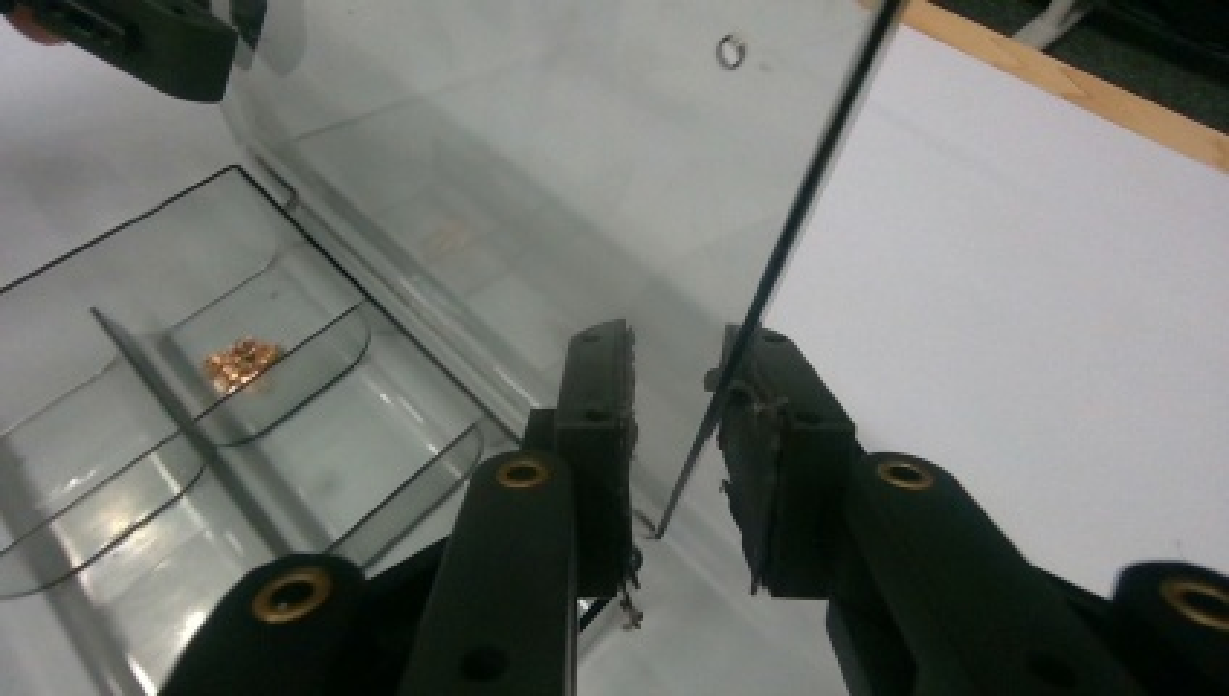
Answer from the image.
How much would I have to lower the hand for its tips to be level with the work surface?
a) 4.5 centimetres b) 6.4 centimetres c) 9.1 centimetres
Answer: c
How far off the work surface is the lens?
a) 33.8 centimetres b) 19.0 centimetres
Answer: b
